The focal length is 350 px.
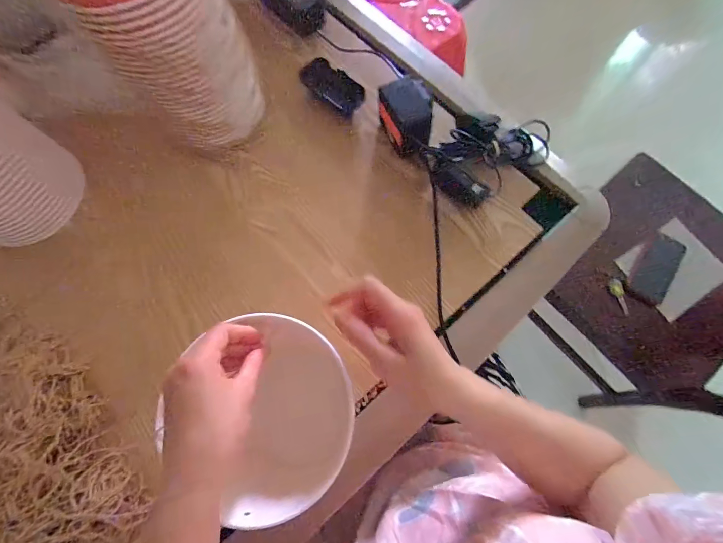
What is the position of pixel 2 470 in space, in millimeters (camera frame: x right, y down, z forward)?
(-364, 202, 354)

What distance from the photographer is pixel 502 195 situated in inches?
18.58

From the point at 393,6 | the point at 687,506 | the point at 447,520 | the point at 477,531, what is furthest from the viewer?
the point at 393,6

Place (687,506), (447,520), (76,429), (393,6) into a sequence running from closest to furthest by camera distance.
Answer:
(687,506) → (447,520) → (76,429) → (393,6)

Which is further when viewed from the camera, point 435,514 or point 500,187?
point 500,187

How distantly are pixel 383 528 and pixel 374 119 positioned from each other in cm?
53.4

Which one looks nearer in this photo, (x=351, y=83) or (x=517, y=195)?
(x=517, y=195)

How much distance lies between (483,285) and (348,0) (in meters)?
0.56

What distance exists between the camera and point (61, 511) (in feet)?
1.17

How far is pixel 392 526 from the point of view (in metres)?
0.39

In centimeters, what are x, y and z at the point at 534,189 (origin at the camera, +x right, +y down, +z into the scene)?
(23.7, -11.2, 47.4)

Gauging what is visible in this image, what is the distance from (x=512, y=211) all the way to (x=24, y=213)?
664mm

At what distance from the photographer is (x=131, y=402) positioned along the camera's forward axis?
1.375ft

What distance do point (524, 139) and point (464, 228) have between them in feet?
0.52

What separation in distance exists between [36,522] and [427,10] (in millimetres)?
1132

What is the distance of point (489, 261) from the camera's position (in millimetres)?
456

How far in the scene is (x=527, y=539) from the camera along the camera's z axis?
0.26 metres

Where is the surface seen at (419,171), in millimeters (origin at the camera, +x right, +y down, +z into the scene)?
(81, -137, 476)

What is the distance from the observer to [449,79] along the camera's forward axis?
56.8cm

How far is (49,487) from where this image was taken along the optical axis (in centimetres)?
36.0

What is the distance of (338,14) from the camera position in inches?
23.16

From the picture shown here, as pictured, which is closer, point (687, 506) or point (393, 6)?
point (687, 506)

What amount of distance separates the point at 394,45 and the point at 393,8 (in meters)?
0.38
